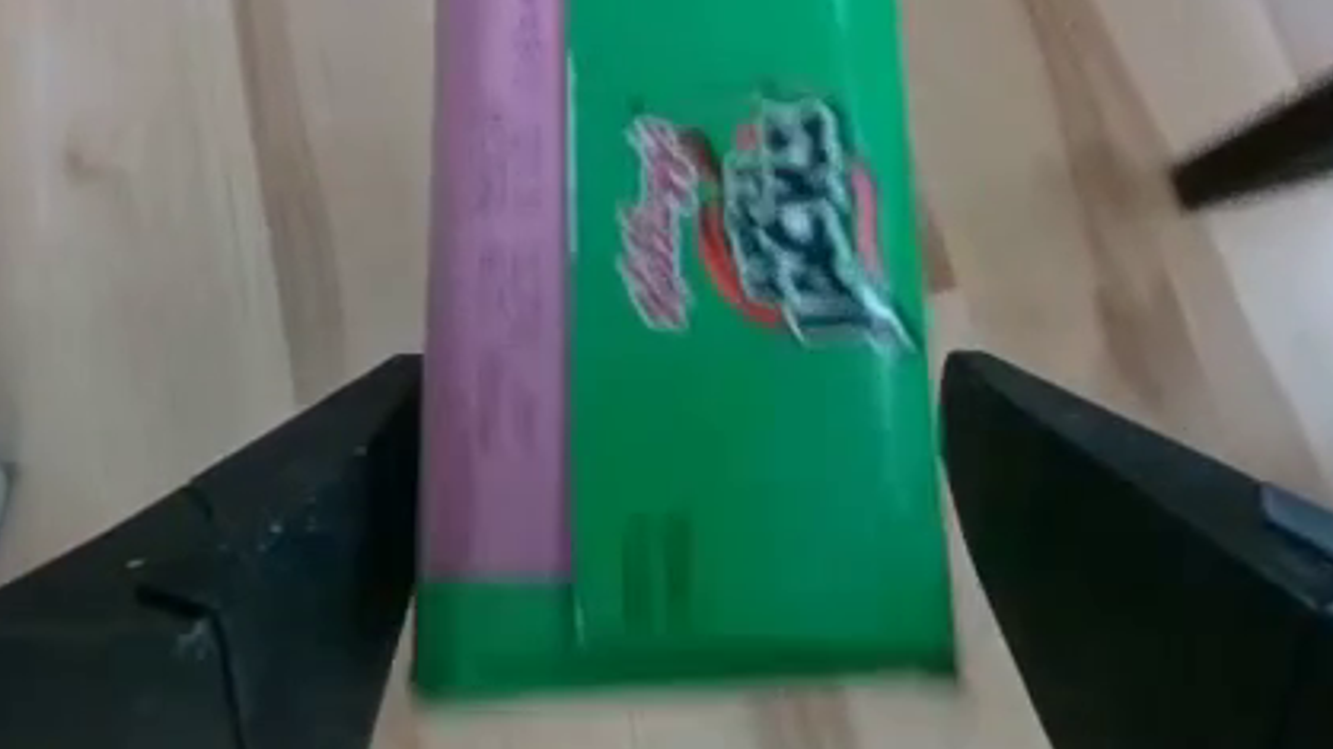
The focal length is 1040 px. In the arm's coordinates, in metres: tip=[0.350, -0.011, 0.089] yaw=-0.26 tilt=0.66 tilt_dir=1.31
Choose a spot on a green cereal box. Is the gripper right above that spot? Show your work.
Green cereal box: pixel (687, 272)
Where the gripper would land: (719, 412)
Offset right in the image ≈ -0.006 m
Offset up in the image ≈ 0.007 m
Image right, in the arm's axes = (cos(yaw), sin(yaw)) = (cos(-0.26), sin(-0.26)) = (0.966, -0.257)
Image up, in the arm's axes = (-sin(yaw), cos(yaw)) = (0.257, 0.966)
Move = offset right × image right + offset up × image up = -0.006 × (0.966, -0.257) + 0.007 × (0.257, 0.966) = (-0.004, 0.008) m
Target = tip + move = (0.350, -0.011) + (-0.004, 0.008) = (0.346, -0.003) m
Length of the move = √((-0.004)² + 0.008²) = 0.009 m
Lined up (within 0.02 m)? 0.009 < 0.02, so yes
